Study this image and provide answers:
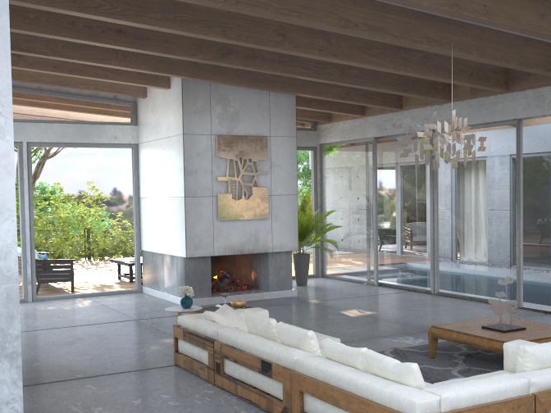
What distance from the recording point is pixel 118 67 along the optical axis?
10151 millimetres

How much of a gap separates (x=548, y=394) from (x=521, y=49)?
17.9ft

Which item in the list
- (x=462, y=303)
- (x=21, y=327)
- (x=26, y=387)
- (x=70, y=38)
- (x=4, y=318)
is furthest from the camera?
(x=462, y=303)

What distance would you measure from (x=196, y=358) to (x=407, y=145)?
2.87m

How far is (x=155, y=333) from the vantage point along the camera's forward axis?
908 cm

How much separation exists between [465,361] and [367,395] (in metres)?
3.03

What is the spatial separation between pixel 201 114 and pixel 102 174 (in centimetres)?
251

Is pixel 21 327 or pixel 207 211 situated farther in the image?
pixel 207 211

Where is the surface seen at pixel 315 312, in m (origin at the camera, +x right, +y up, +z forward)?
(0.58, -1.54, 10.51)

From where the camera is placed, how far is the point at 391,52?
9.48m

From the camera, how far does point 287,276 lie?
1231 cm

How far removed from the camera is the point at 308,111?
559 inches

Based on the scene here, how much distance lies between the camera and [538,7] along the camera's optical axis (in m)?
7.41

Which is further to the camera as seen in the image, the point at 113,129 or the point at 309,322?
the point at 113,129

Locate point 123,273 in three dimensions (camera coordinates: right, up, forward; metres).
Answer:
(-2.73, -1.20, 12.97)

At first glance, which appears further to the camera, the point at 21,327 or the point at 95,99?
the point at 95,99

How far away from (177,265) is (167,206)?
98 centimetres

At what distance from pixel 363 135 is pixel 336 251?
8.01ft

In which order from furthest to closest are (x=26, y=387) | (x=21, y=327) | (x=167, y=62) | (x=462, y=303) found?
1. (x=462, y=303)
2. (x=167, y=62)
3. (x=21, y=327)
4. (x=26, y=387)

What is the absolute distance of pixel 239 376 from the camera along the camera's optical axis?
613 cm

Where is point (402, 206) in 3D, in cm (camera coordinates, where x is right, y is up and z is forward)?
(224, -1, 1288)

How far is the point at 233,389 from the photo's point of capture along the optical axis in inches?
244

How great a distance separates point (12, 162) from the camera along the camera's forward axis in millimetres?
2198
